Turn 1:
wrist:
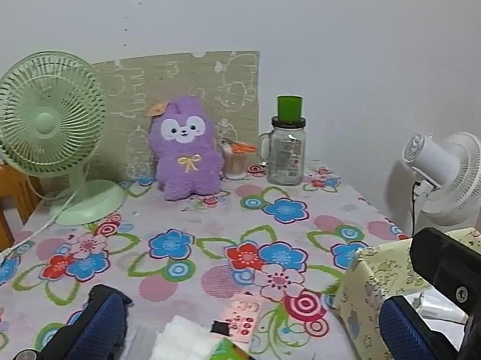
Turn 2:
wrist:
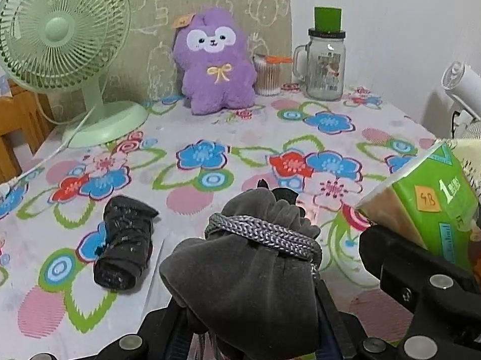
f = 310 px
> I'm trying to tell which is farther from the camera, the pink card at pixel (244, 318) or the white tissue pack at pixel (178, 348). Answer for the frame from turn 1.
The pink card.
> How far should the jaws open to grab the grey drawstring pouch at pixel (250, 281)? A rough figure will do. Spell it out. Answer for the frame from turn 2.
Five centimetres.
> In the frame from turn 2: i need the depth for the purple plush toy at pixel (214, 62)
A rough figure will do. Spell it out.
Fifty centimetres.
